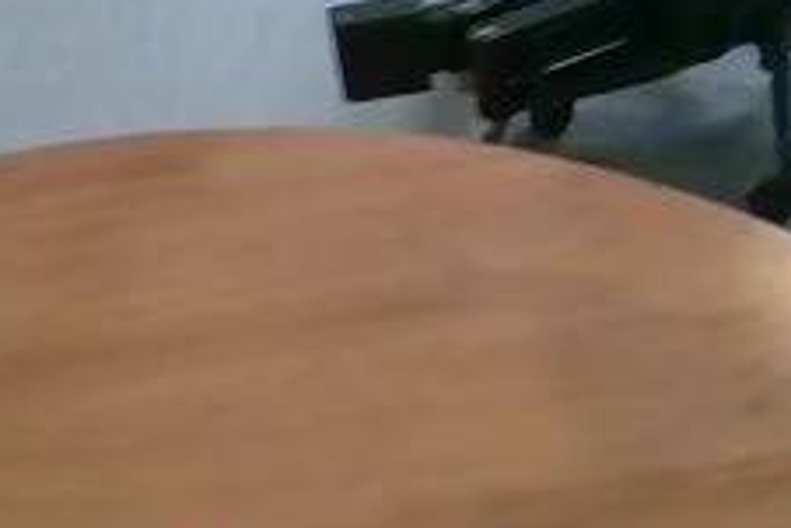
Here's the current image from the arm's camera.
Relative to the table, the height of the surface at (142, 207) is 0.0 cm.
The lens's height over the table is 27.9 cm.
